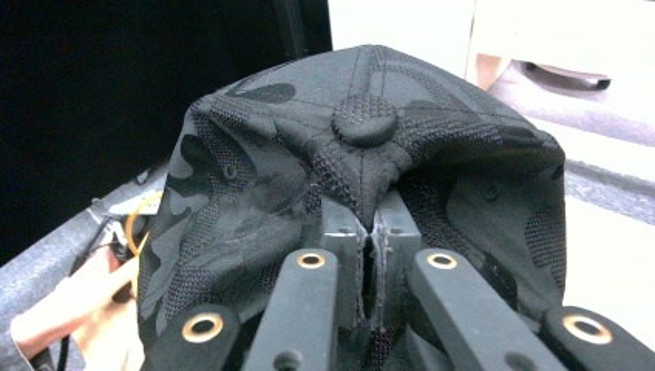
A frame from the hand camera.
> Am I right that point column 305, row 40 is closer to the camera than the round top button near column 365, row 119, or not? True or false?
False.
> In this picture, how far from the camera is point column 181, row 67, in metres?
Somewhere near 1.481 m.
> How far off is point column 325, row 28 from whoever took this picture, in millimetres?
Somewhere near 1435 mm.
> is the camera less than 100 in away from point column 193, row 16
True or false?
True.
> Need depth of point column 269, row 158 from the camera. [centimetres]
I'd estimate 11.8 cm.
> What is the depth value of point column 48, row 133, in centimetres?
Maybe 122.1 cm.
